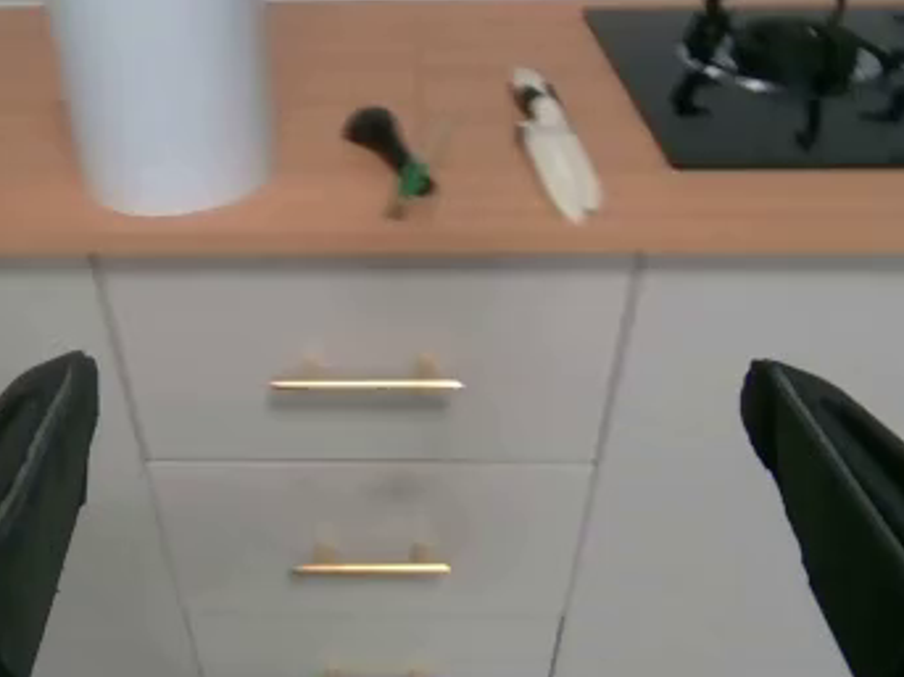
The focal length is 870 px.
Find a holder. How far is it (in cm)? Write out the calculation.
Position in the image: (151, 64)
Edges: (63, 79), (265, 57)
Apparent size = sqrt((265 - 63)^2 + (79 - 57)^2) = 203 px
Real size ≈ 12.9 cm
Distance = focal length * real size / apparent size = 870 * 12.9 / 203 = 55.3 cm
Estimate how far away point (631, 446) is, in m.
0.70
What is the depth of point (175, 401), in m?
0.67
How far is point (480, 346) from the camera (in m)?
0.63
